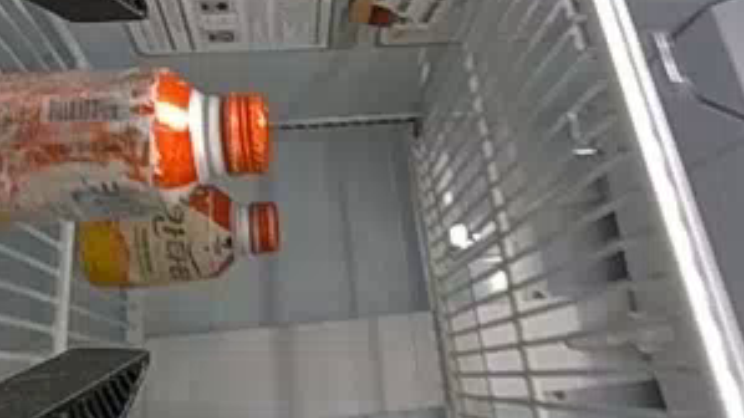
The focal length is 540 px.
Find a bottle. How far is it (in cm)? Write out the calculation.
Pixel: (73, 145)
Edges: (95, 74), (99, 218)
Span in the image = √((99 − 95)² + (218 − 74)²) = 144 px
True span ≈ 6.0 cm
Distance from the camera = focal length × true span / span in the image = 540 × 6.0 / 144 = 22.5 cm
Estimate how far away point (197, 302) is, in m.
0.500
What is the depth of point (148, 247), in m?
0.347
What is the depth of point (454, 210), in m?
0.477
